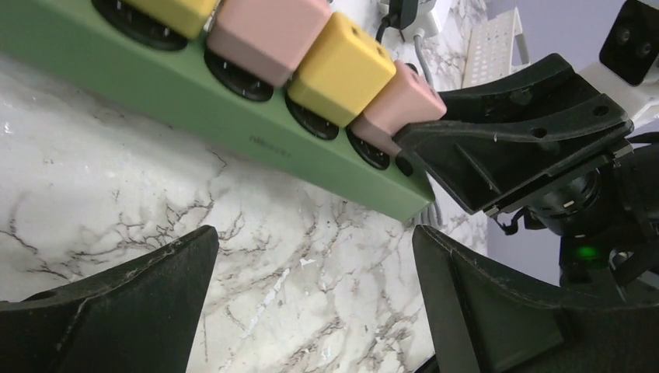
Query: What left-right shift would put the TCP in line with the strip located at (233, 116)? Reply in plain English.
Result: The left/right gap between the gripper fingers and the strip located at (233, 116) measures 3.9 centimeters left.
Query: I need the approach-axis distance from the fingertips to the strip located at (233, 116). Reply in plain English.
Result: For the fingertips to be even with the strip located at (233, 116), the arm must advance 4.7 centimeters.
